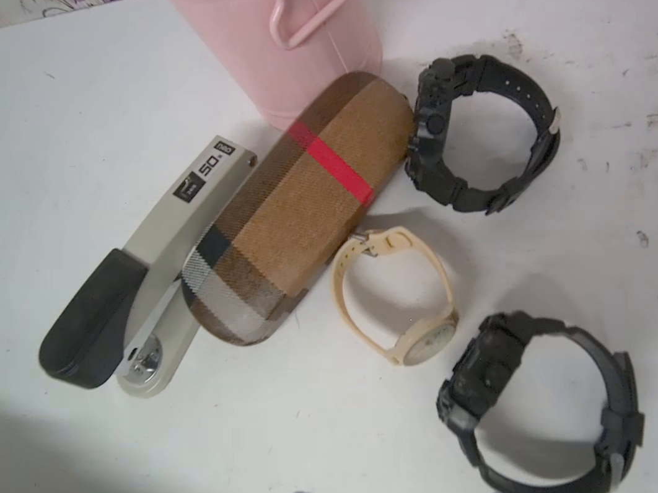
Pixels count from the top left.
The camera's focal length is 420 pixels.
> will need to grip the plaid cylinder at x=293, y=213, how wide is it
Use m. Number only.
0.059
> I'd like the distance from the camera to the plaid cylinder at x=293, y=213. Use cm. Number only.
21.5
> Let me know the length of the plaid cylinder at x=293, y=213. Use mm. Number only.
156
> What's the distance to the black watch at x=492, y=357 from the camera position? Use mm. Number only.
165
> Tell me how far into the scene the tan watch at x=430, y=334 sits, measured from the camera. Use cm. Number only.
19.2
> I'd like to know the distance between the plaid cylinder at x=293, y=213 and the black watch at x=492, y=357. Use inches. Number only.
4.7
